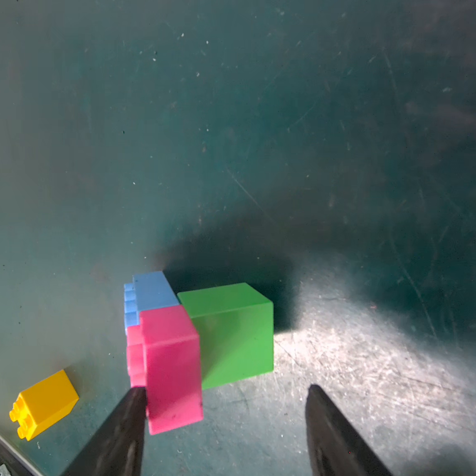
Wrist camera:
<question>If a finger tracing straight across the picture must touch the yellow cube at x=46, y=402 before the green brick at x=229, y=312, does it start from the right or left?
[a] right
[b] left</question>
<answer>[b]</answer>
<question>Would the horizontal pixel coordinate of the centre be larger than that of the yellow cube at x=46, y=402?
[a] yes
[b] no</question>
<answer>[a]</answer>
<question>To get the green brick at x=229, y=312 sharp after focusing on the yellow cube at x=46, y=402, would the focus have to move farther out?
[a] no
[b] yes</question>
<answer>[a]</answer>
